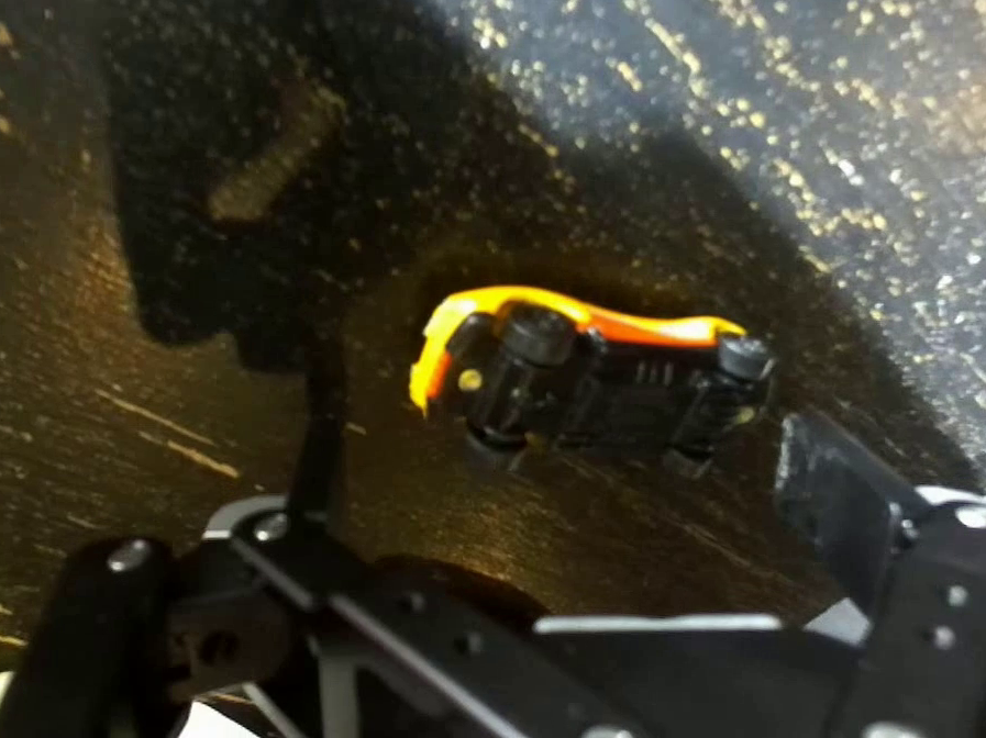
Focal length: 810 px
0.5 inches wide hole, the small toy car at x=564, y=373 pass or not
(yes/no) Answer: No.
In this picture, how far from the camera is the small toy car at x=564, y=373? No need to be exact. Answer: 6 inches.
